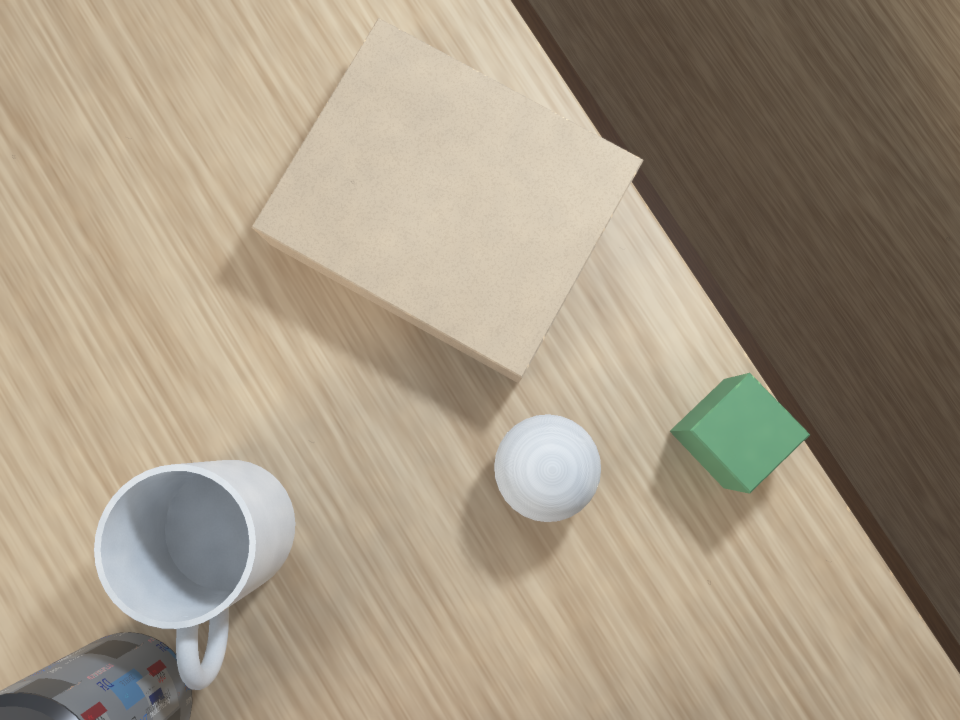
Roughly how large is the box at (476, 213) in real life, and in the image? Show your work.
Physical span ≈ 16.6 cm
Opposite edges: (314, 123), (580, 271)
Span in the image = sqrt((580 - 314)^2 + (271 - 123)^2) = 304 px
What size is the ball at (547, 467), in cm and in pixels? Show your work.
Physical span ≈ 5.4 cm
Opposite edges: (510, 430), (585, 505)
Span in the image = sqrt((585 - 510)^2 + (505 - 430)^2) = 106 px
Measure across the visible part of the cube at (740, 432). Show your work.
Physical span ≈ 5.2 cm
Opposite edges: (704, 467), (775, 399)
Span in the image = sqrt((775 - 704)^2 + (467 - 399)^2) = 98 px
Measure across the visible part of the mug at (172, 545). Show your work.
Physical span ≈ 7.8 cm
Opposite edges: (106, 506), (250, 592)
Span in the image = sqrt((250 - 106)^2 + (592 - 506)^2) = 168 px
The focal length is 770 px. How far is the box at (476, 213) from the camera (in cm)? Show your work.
Depth = focal length * physical span / span in the image = 770 * 16.6 / 304 = 42.0 cm
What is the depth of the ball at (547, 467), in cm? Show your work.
Depth = focal length * physical span / span in the image = 770 * 5.4 / 106 = 39.2 cm
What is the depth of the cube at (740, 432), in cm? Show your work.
Depth = focal length * physical span / span in the image = 770 * 5.2 / 98 = 40.9 cm
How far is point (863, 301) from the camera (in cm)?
83.3
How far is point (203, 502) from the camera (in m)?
0.43
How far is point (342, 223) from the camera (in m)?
0.41
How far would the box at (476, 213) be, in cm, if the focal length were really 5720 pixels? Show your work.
Depth = focal length * physical span / span in the image = 5720 * 16.6 / 304 = 312.3 cm
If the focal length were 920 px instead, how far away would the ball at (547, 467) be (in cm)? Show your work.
Depth = focal length * physical span / span in the image = 920 * 5.4 / 106 = 46.9 cm
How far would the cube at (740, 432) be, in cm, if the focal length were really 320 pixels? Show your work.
Depth = focal length * physical span / span in the image = 320 * 5.2 / 98 = 17.0 cm
